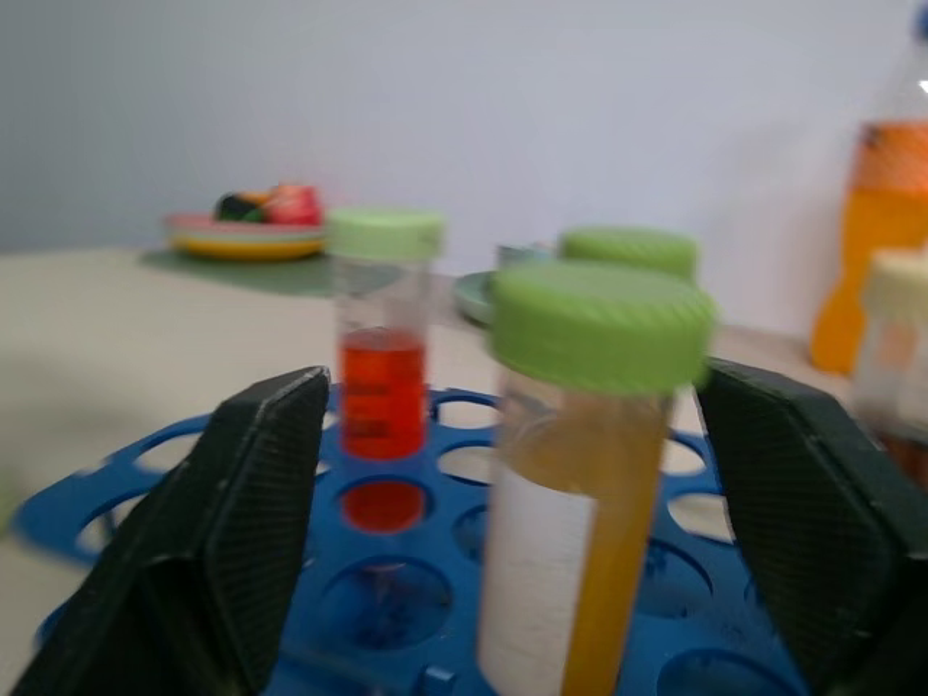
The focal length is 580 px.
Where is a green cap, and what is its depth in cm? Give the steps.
Pixel: (577, 325)
Edge pixels: (494, 315), (709, 339)
Apparent size = √((709 − 494)² + (339 − 315)²) = 216 px
True size ≈ 3.0 cm
Depth = focal length × true size / apparent size = 580 × 3.0 / 216 = 8.1 cm
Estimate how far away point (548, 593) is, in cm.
9.2
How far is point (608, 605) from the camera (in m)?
0.093
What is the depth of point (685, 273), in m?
0.133
